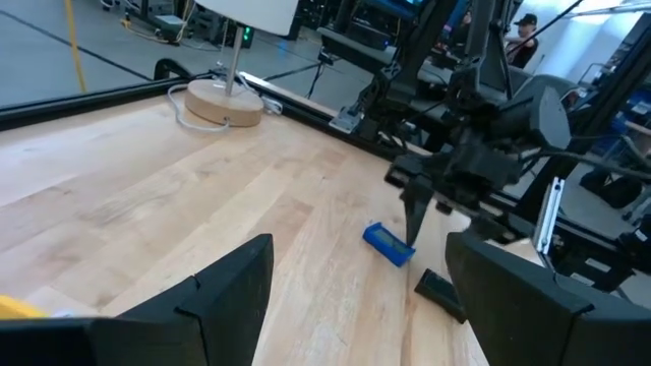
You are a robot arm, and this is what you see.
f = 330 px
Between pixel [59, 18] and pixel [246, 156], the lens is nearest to pixel [246, 156].
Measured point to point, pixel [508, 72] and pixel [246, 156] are 39.3 cm apart.
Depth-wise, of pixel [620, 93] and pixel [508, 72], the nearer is pixel [508, 72].
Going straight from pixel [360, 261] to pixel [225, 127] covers 32.4 cm.
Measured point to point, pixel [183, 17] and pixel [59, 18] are 136.6 cm apart.
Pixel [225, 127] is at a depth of 54.9 cm.
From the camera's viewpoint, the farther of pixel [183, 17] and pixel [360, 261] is pixel [183, 17].
